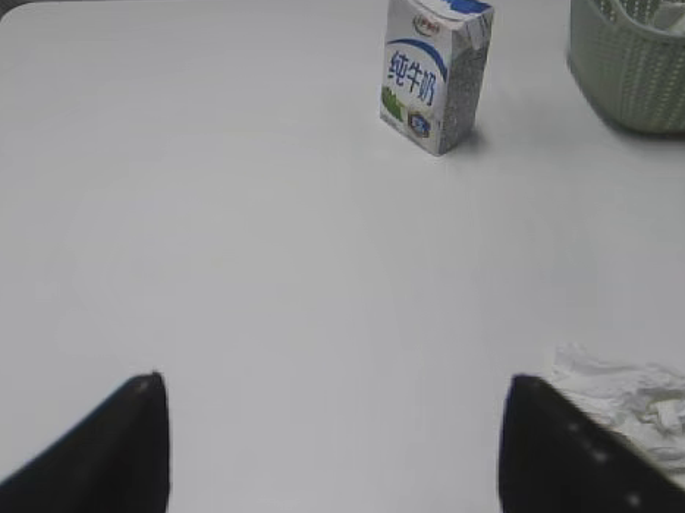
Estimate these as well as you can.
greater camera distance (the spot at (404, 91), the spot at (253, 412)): spot at (404, 91)
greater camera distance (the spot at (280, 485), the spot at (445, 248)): spot at (445, 248)
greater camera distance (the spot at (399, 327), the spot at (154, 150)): spot at (154, 150)
